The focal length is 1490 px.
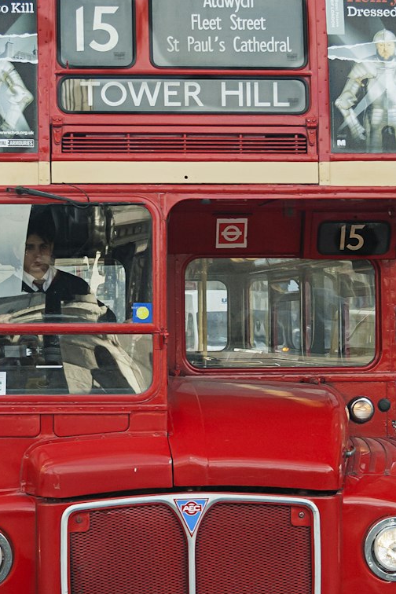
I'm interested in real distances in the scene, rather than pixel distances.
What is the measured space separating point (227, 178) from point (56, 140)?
30.2 inches

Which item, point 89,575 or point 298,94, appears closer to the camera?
point 89,575

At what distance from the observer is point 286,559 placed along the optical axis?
18.7 ft

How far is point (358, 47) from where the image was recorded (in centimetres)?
669

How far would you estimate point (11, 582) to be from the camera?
579 centimetres

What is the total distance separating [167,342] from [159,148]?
1022 mm

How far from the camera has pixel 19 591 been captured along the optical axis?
5790mm

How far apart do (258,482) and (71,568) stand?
77 centimetres

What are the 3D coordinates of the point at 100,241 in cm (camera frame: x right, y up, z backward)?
(-42, 24, -639)

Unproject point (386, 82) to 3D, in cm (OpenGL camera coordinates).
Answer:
(85, 97, -670)

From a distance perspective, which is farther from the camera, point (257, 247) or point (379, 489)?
point (257, 247)

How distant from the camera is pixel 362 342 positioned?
7268 millimetres

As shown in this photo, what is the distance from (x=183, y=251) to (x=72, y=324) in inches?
47.3

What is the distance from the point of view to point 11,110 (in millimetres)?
6492

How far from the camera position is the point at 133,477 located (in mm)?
5665

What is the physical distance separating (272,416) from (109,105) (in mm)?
1533

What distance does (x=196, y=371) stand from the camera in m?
7.48

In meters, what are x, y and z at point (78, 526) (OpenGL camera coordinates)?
(-0.45, -0.86, -5.66)

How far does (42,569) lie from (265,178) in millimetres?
2001

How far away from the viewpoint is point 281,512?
569 cm

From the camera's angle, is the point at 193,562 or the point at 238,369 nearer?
the point at 193,562
